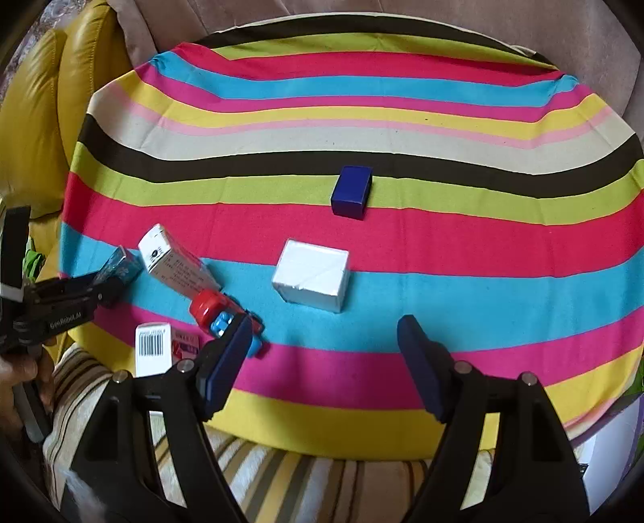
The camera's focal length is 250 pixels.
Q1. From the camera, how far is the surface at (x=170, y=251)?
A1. 135 mm

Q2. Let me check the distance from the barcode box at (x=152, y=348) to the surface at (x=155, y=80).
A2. 459 mm

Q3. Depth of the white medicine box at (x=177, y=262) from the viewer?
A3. 144 mm

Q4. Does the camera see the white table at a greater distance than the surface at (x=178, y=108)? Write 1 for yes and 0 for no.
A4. White table not visible

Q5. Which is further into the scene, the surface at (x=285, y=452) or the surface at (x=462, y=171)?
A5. The surface at (x=462, y=171)

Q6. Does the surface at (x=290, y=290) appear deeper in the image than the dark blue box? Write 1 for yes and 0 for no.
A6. 0

